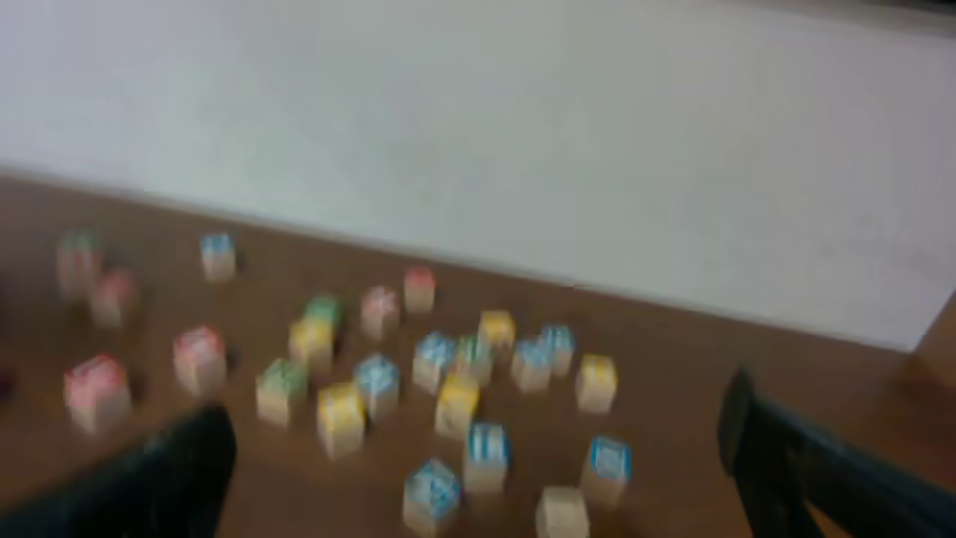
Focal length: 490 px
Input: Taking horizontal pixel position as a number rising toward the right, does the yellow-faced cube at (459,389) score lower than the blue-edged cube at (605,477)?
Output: yes
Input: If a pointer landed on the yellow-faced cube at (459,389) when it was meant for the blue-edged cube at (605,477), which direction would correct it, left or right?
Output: right
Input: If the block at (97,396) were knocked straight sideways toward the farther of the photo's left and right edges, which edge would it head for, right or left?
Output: right
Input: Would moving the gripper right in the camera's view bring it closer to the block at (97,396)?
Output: no
